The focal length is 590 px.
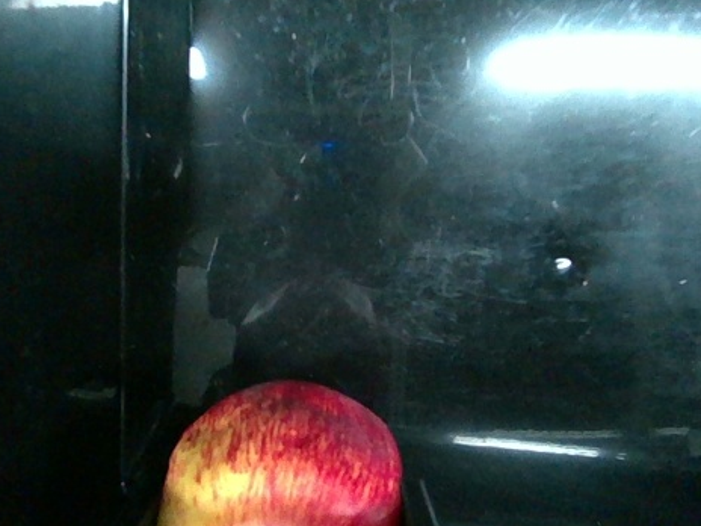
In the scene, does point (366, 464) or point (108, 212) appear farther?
point (108, 212)

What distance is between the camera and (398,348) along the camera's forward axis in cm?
20.7

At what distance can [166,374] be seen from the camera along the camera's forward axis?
0.208 m

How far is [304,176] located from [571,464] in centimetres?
14.5

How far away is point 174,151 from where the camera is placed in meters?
0.190

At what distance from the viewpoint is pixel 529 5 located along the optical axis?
0.598 ft

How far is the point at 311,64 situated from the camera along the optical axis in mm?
185

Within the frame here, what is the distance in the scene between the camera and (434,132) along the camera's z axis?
19.0 cm

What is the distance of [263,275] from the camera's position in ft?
0.657

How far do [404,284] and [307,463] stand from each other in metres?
0.085

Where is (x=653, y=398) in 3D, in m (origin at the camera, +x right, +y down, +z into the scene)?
(0.108, 0.049, 0.212)

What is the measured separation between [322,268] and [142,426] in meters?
0.092

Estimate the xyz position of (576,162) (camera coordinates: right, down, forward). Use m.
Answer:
(0.072, -0.032, 0.193)

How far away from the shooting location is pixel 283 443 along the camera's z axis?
13.3 cm

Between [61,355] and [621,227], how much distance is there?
7.02 inches

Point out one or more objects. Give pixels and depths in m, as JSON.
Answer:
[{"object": "box floor", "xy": [509, 239], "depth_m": 0.199}, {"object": "apple", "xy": [278, 517], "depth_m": 0.123}]

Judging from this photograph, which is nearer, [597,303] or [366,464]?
[366,464]
